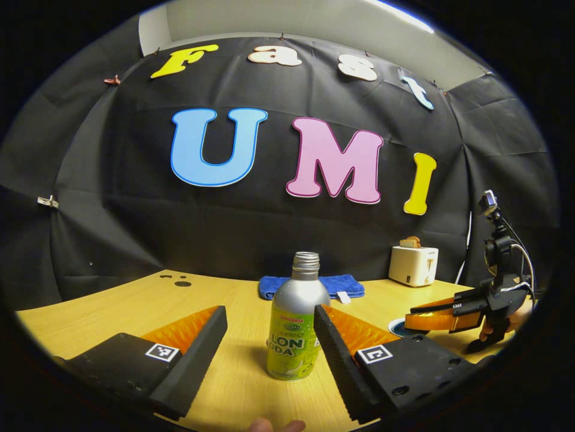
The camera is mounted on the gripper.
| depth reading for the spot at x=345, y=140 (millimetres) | 626 |
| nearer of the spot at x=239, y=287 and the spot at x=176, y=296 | spot at x=176, y=296 |
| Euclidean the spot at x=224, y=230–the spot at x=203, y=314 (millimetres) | 504 |
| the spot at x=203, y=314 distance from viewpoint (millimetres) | 114 |
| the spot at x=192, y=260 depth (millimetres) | 592 |
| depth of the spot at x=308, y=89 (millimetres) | 599 |
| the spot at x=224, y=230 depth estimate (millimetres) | 596 |
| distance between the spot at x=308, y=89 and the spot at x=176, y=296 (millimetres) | 919 |
